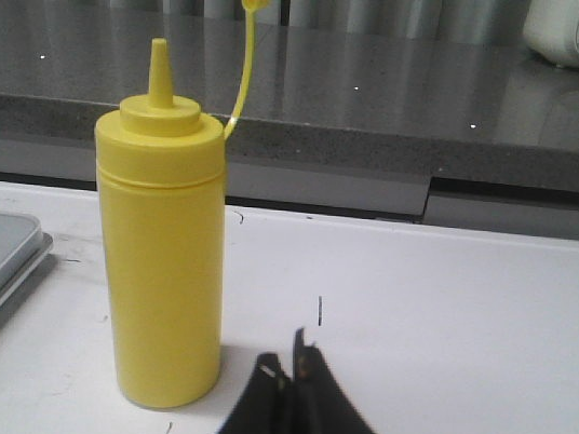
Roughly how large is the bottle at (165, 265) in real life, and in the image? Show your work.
Real span: about 19.6 cm
Edges: (155, 39), (172, 405)
Apparent span = sqrt((172 - 155)^2 + (405 - 39)^2) = 366 px
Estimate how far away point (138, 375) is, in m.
0.30
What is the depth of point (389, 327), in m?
0.40
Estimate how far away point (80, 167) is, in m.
0.55
